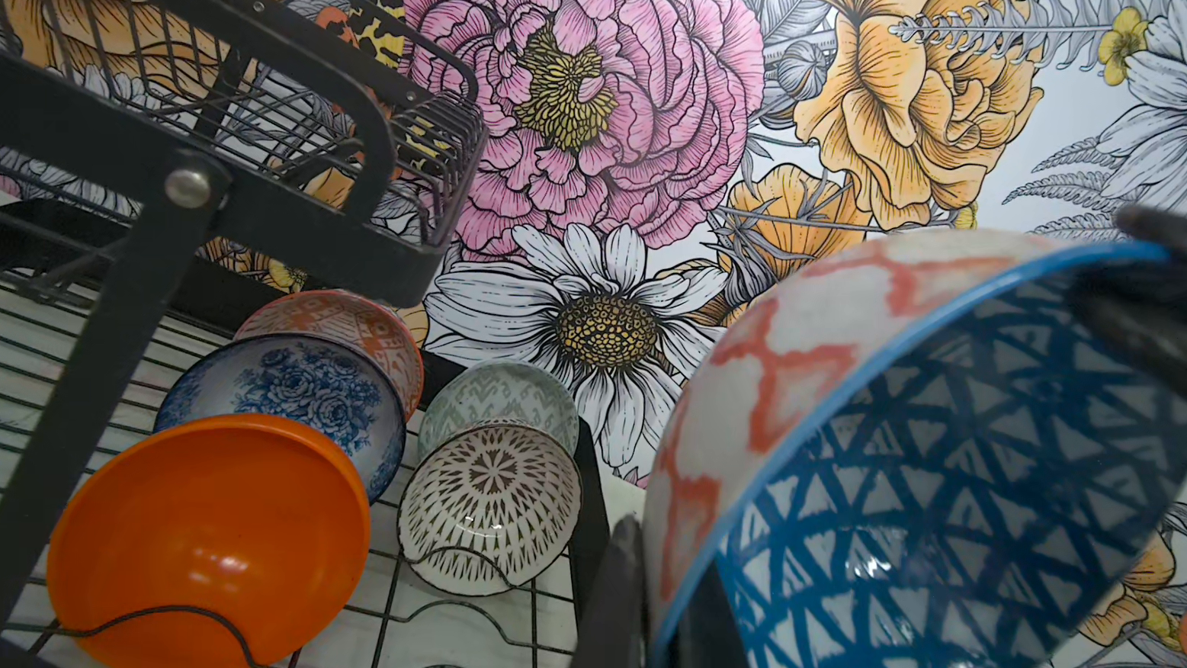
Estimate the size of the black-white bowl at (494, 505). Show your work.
Physical size ≈ 10.9 cm
Edges: (432, 452), (546, 567)
Size in pixels = sqrt((546 - 432)^2 + (567 - 452)^2) = 162 px
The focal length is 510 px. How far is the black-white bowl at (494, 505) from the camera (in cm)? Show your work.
Distance from the camera = focal length * physical size / size in pixels = 510 * 10.9 / 162 = 34.3 cm
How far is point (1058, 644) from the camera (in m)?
0.127
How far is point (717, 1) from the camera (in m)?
0.470
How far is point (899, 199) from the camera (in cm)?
55.1
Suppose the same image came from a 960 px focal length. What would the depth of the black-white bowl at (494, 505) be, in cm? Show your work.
Distance from the camera = focal length * physical size / size in pixels = 960 * 10.9 / 162 = 64.6 cm
